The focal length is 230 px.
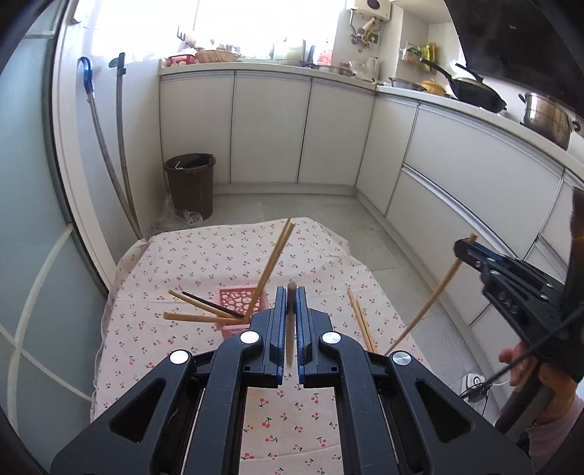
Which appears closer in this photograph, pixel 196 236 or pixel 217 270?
pixel 217 270

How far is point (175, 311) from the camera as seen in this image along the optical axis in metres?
0.385

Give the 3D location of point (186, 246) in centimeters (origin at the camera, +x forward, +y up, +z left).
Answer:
(53.1, -2.0, 27.0)

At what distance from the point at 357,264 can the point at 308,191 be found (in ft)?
3.051

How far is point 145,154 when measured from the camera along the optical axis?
82.1 cm

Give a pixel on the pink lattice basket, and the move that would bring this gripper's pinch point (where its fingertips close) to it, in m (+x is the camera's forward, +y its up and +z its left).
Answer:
(234,301), offset (0.222, -0.069, 0.095)

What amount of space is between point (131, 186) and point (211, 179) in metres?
0.406

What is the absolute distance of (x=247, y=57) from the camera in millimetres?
1231

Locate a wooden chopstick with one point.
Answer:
[289,336]

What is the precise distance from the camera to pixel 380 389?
6.1 cm

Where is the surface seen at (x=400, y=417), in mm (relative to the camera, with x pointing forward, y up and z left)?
(45, -53, -32)

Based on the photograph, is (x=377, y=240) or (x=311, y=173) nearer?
(x=377, y=240)

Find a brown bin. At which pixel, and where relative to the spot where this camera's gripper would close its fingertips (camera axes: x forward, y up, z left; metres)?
(190, 183), offset (0.785, 0.283, 0.456)

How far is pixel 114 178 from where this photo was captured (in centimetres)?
44.3

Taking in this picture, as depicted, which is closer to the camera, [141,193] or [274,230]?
[274,230]

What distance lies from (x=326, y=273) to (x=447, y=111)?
2.635 feet

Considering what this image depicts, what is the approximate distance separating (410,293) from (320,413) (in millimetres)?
732

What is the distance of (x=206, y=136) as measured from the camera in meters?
1.051

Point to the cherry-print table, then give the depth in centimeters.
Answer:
[153, 329], 34.1 centimeters

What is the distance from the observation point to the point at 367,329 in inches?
15.94

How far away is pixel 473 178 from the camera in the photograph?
22.86 inches
